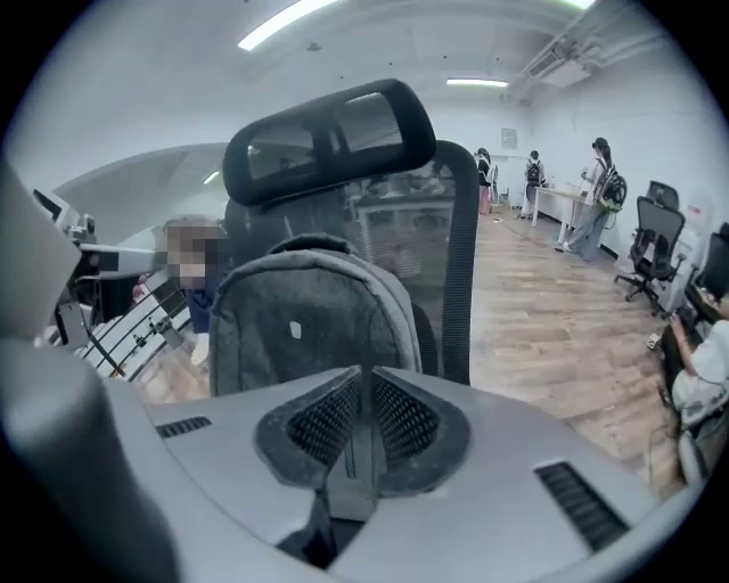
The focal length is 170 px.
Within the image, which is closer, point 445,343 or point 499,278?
point 445,343

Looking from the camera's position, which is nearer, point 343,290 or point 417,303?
point 343,290

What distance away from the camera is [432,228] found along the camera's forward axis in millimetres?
302

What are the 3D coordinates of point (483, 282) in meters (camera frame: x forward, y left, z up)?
(1.533, -1.176, 0.032)

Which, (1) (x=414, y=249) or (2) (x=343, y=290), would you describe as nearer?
(2) (x=343, y=290)

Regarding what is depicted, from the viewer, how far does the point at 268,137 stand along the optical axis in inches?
9.35

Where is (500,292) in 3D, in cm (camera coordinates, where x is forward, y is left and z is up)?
(137.3, -125.7, -5.6)

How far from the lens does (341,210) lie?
301mm

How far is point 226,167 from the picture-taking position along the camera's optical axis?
222mm

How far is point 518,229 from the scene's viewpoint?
266.6cm

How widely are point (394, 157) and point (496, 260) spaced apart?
2273 mm

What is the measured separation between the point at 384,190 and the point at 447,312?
255 mm

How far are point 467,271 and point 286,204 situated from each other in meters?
0.378

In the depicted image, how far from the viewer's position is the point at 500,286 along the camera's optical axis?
1.437 metres

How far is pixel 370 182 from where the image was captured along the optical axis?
0.278m

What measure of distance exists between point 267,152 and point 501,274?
212.5 cm

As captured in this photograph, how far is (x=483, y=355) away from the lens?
925 mm

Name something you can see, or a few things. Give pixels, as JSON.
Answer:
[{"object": "bag", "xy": [301, 330]}, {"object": "thin grey strap", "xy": [355, 478]}]
